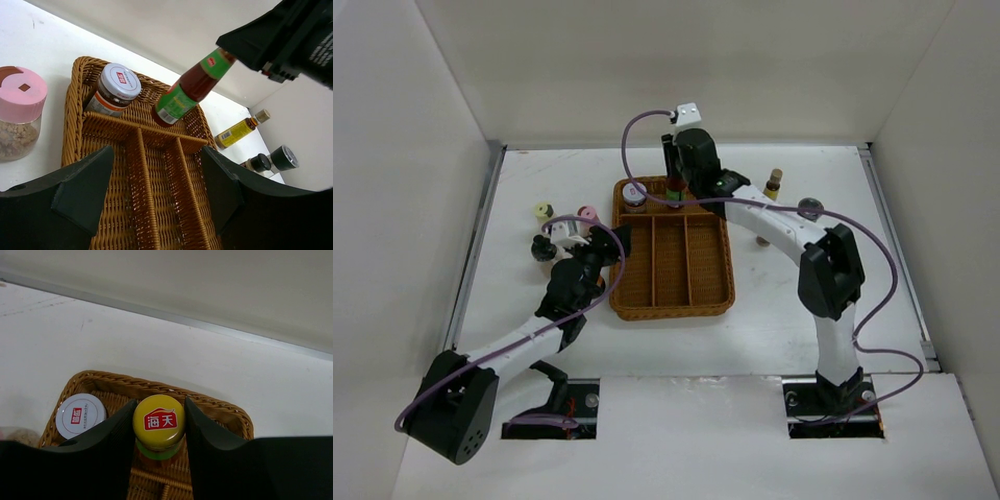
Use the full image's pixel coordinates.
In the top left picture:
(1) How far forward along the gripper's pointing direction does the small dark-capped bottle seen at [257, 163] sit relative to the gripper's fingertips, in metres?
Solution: 0.140 metres
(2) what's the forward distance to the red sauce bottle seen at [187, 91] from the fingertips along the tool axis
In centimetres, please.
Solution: 15.6 centimetres
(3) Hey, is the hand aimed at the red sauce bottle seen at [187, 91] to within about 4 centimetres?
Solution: no
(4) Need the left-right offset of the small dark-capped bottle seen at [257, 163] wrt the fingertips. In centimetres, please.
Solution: right by 21.4 centimetres
